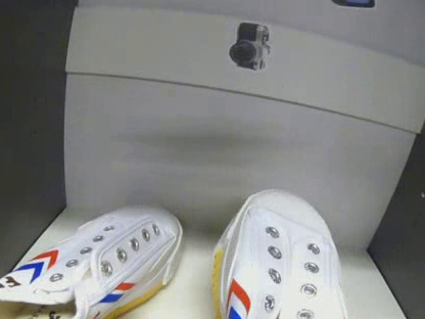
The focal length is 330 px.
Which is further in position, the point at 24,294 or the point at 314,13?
the point at 314,13

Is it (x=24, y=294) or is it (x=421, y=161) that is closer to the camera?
(x=24, y=294)

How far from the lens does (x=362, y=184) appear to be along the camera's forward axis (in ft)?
1.048

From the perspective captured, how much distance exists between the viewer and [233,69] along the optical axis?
289mm

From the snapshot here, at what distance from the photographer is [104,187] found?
338 millimetres

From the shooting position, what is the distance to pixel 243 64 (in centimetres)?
28.7

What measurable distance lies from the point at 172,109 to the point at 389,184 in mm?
236

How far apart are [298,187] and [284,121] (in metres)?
0.079

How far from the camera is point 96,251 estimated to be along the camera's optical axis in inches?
7.85

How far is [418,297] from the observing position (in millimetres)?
231

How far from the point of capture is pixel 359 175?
316 mm

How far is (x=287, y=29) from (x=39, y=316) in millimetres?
316

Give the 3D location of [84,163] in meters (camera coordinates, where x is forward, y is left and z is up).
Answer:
(0.328, 0.132, -0.003)

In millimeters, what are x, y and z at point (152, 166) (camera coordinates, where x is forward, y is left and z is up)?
(326, 59, -8)

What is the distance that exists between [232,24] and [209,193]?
0.187m

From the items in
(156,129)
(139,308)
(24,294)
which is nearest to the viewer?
(24,294)

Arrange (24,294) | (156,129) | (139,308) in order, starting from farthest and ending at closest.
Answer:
(156,129) → (139,308) → (24,294)

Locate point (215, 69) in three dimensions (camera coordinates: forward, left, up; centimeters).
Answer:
(28.9, -0.2, 9.3)

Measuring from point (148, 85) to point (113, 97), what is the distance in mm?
36

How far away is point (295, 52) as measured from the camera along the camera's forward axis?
281 millimetres

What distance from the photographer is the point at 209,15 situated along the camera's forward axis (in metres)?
0.274

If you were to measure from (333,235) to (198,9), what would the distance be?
301mm

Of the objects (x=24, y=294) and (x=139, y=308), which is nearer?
(x=24, y=294)
